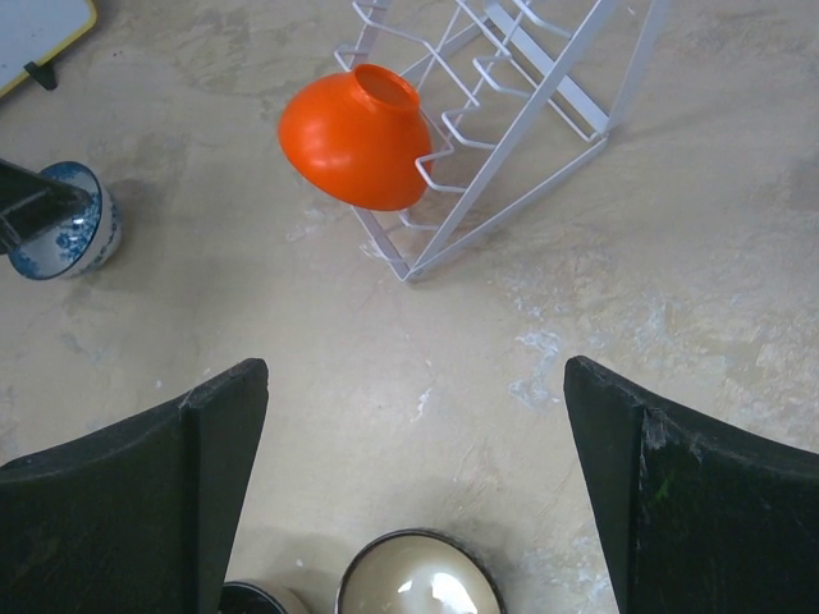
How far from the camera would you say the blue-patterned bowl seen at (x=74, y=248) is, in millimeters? 485 mm
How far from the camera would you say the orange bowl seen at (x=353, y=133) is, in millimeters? 309 mm
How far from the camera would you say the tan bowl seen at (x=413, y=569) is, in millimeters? 356 mm
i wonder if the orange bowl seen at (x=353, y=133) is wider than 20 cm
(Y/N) N
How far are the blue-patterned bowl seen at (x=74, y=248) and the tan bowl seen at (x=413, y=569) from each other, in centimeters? 43.3 cm
